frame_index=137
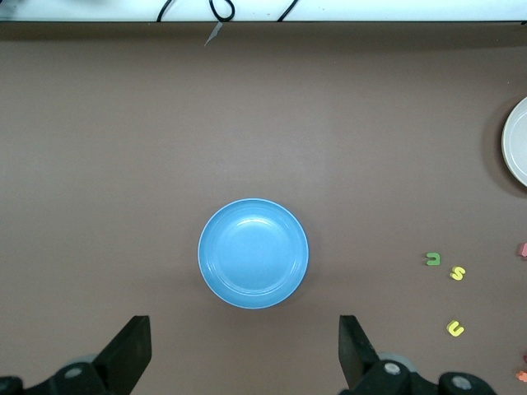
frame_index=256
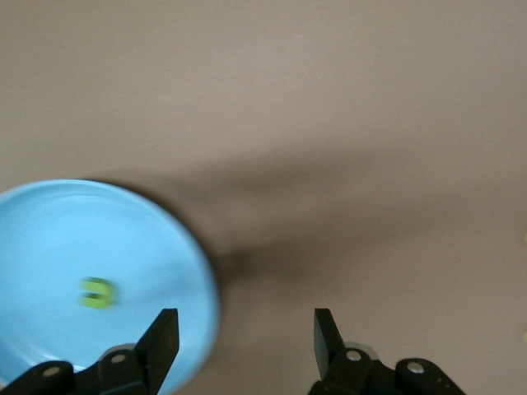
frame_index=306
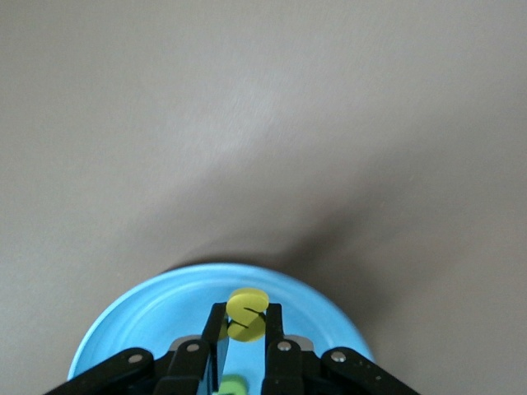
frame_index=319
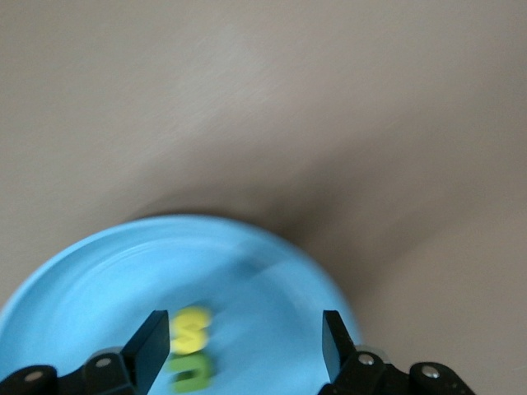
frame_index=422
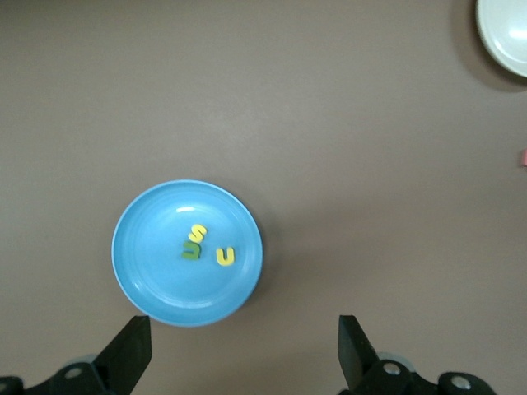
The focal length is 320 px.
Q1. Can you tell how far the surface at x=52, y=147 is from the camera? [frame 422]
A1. 42.1 cm

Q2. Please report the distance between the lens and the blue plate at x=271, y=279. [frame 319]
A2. 18.3 cm

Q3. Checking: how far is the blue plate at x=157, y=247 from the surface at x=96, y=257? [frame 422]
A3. 8.8 cm

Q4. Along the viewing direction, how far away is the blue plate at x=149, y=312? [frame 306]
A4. 20.3 cm

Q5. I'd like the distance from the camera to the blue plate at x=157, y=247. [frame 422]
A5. 43.5 cm

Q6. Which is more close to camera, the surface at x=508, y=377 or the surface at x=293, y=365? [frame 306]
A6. The surface at x=293, y=365

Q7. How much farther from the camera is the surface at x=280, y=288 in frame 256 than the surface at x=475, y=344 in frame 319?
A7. 5.5 cm

